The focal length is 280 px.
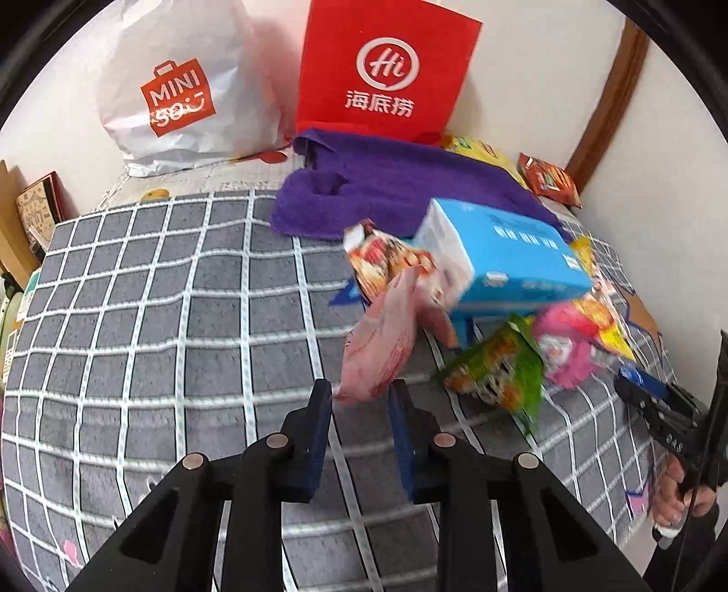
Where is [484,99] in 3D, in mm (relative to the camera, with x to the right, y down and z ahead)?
(247, -425, 383)

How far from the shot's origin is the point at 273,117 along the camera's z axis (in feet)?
0.998

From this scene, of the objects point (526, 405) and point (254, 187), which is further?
point (254, 187)

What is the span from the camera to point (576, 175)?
501mm

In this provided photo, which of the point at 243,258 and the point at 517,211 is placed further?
the point at 517,211

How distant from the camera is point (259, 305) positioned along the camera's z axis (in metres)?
0.182

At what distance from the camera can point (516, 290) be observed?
18.1 centimetres

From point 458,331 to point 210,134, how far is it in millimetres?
363

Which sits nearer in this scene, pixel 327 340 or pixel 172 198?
pixel 327 340

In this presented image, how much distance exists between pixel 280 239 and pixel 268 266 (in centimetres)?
3.3

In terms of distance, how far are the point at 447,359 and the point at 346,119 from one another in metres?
0.344

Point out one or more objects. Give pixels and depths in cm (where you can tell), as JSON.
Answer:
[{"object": "pink packet", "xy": [382, 337]}, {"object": "checked blanket", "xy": [159, 318], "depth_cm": 15.9}]

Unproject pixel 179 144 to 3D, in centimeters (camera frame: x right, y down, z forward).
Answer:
(-23.1, -22.1, 25.5)

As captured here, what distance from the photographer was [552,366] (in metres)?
0.159

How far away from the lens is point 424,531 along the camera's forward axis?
0.361 ft

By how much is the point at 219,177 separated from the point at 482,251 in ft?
0.987

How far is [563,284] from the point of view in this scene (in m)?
0.184

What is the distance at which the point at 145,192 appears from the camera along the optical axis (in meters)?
0.246
